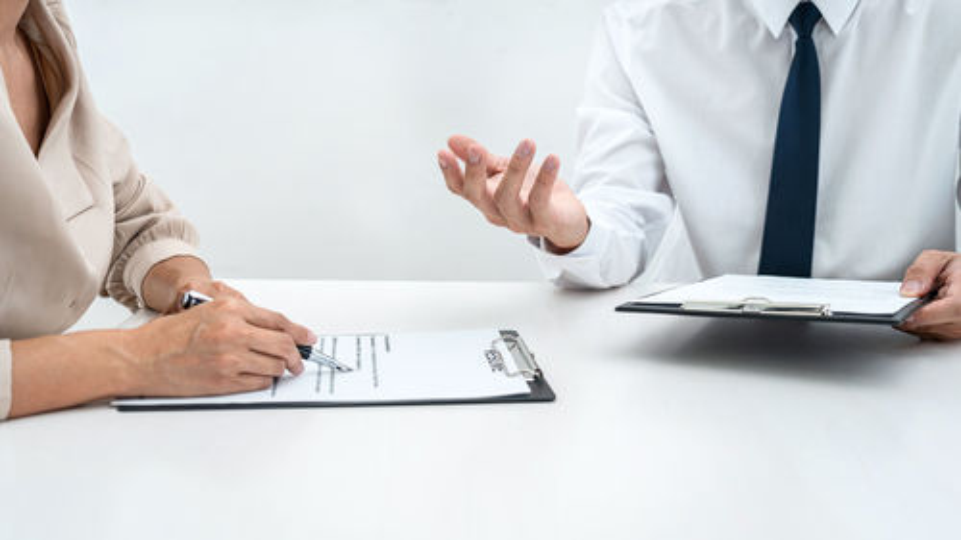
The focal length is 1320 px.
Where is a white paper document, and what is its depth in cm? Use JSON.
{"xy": [387, 373], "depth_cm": 91.9}
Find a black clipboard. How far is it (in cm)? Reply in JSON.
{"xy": [491, 354], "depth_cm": 95.9}
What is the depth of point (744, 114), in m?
1.386
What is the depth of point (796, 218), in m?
1.245
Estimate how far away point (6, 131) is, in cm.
88.3
